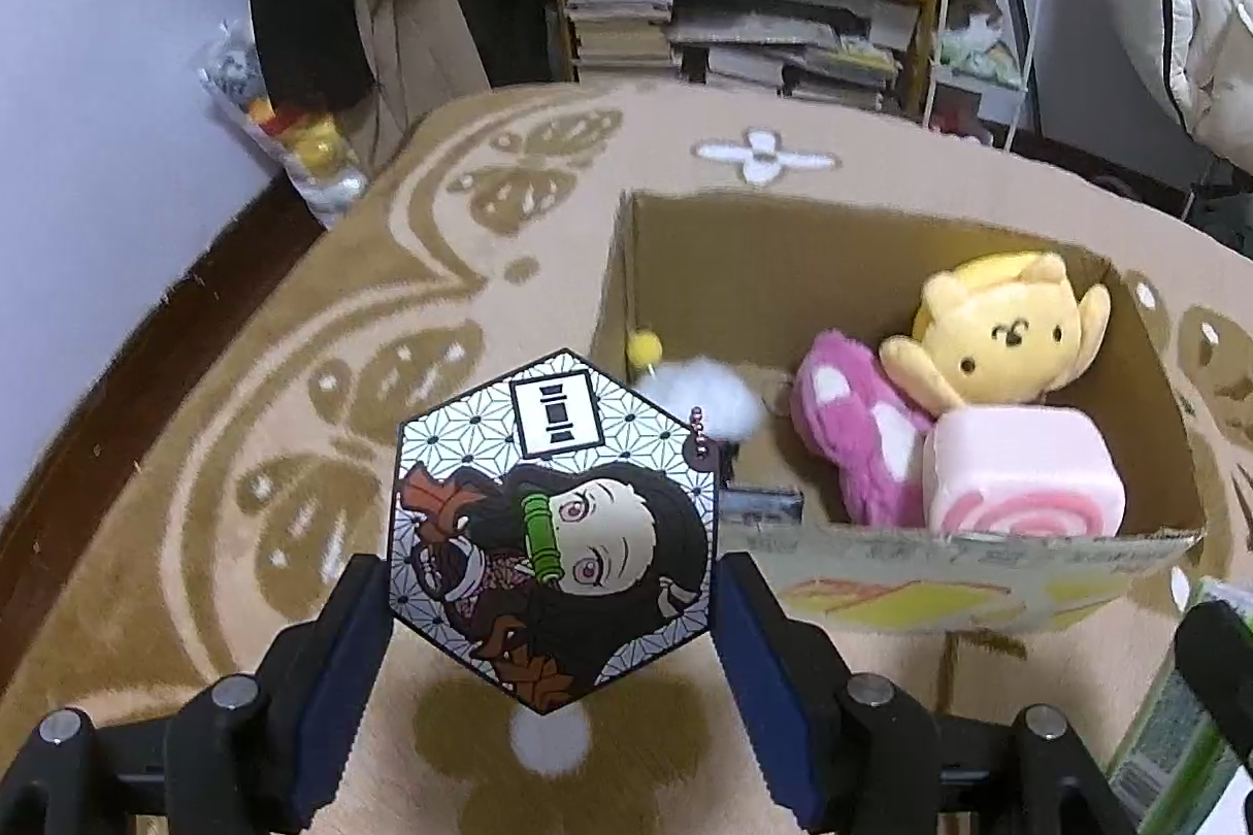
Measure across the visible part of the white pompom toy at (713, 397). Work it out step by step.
Actual size ≈ 5.1 cm
Edge pixels: (660, 365), (759, 426)
Size in pixels = √((759 − 660)² + (426 − 365)²) = 116 px
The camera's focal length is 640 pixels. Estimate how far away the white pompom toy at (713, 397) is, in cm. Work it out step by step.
Depth = focal length × actual size ÷ size in pixels = 640 × 5.1 ÷ 116 = 28.1 cm
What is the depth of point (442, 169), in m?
0.52
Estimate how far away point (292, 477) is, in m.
0.33
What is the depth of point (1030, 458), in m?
0.17
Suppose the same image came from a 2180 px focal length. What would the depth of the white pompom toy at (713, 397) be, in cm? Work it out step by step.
Depth = focal length × actual size ÷ size in pixels = 2180 × 5.1 ÷ 116 = 95.8 cm
